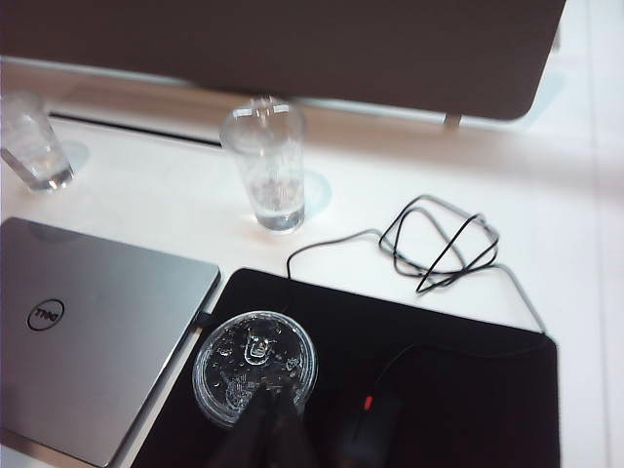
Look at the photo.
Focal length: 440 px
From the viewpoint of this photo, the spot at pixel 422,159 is 64.6 cm away.
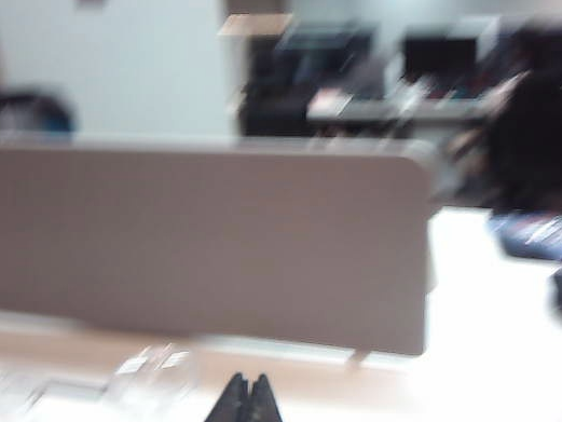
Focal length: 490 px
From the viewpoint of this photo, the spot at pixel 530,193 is 279.8 cm away.
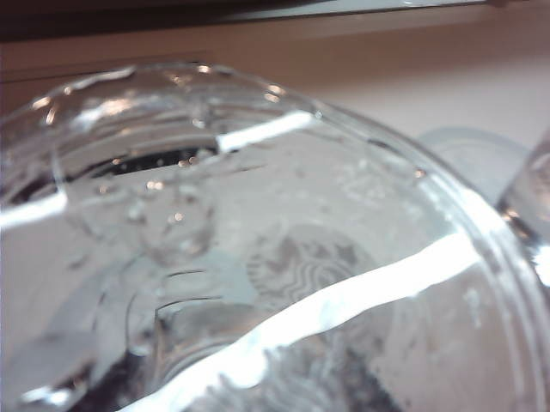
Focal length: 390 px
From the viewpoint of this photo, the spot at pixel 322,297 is 17.5 cm away.
